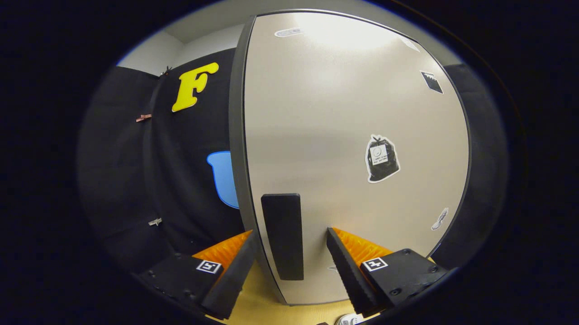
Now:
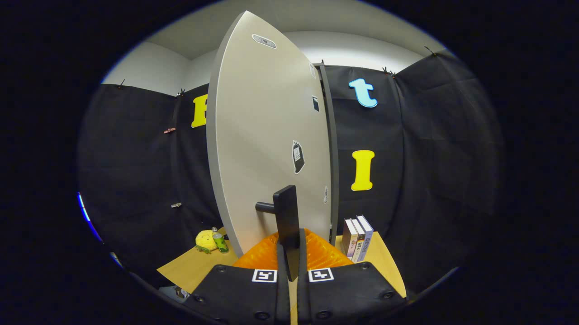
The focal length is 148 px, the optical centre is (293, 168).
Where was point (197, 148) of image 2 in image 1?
[177, 141]
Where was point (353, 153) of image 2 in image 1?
hidden
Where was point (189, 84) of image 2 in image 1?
[178, 62]
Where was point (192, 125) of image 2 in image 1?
[173, 109]
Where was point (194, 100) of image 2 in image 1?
[181, 76]
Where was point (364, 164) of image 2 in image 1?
hidden
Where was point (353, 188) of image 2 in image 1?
hidden
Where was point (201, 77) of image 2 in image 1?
[193, 53]
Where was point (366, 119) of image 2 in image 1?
hidden
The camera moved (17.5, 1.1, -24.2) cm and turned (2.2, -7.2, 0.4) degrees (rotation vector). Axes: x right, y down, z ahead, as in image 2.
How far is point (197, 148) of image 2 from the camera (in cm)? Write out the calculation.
Same point in image 1: (177, 141)
Lens distortion: too large to triangulate
Estimated depth ≈ 93.9 cm
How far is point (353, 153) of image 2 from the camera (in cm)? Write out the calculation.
Same point in image 1: hidden, so can't triangulate
Estimated depth ≈ 91.5 cm
